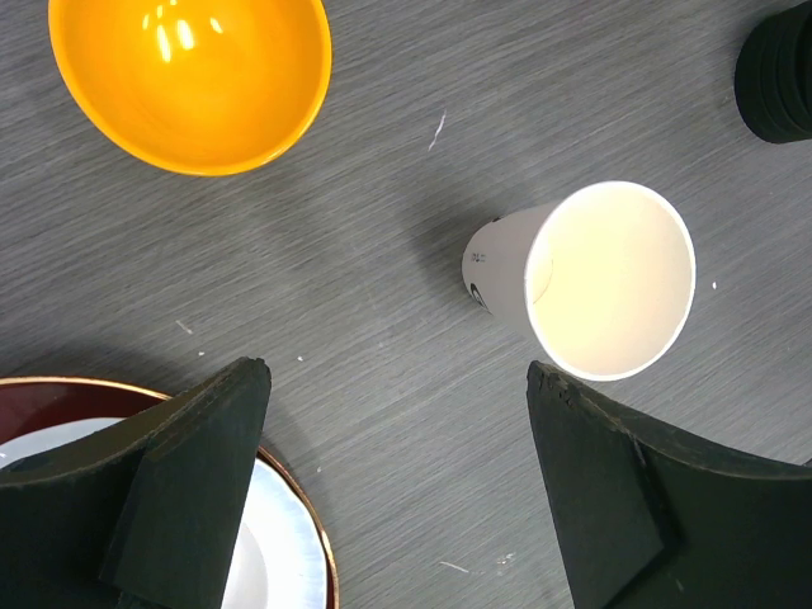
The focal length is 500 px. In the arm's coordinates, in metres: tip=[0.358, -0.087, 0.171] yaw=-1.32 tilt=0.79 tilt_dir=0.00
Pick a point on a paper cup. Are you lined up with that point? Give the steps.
Paper cup: pixel (590, 275)
Spot straight below the gripper: (337, 308)
Offset right in the image ≈ 0.136 m
Offset up in the image ≈ 0.020 m
Image right, in the arm's axes = (cos(yaw), sin(yaw)) = (cos(-1.32), sin(-1.32)) = (0.248, -0.969)
Image up, in the arm's axes = (-sin(yaw), cos(yaw)) = (0.969, 0.248)
Move = offset right × image right + offset up × image up = 0.136 × (0.248, -0.969) + 0.020 × (0.969, 0.248) = (0.053, -0.127) m
Target = tip + move = (0.358, -0.087) + (0.053, -0.127) = (0.411, -0.214) m
Distance to move = √(0.053² + (-0.127)²) = 0.138 m
Lined up (within 0.02 m)? 0.138 ≥ 0.02, so no
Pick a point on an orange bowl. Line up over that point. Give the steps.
Orange bowl: pixel (204, 88)
Spot straight below the gripper: (337, 308)
Offset right in the image ≈ -0.067 m
Offset up in the image ≈ 0.116 m
Image right, in the arm's axes = (cos(yaw), sin(yaw)) = (cos(-1.32), sin(-1.32)) = (0.248, -0.969)
Image up, in the arm's axes = (-sin(yaw), cos(yaw)) = (0.969, 0.248)
Move = offset right × image right + offset up × image up = -0.067 × (0.248, -0.969) + 0.116 × (0.969, 0.248) = (0.096, 0.094) m
Target = tip + move = (0.358, -0.087) + (0.096, 0.094) = (0.454, 0.007) m
Distance to move = √(0.096² + 0.094²) = 0.134 m
Lined up before the move (within 0.02 m)? 0.134 ≥ 0.02, so no
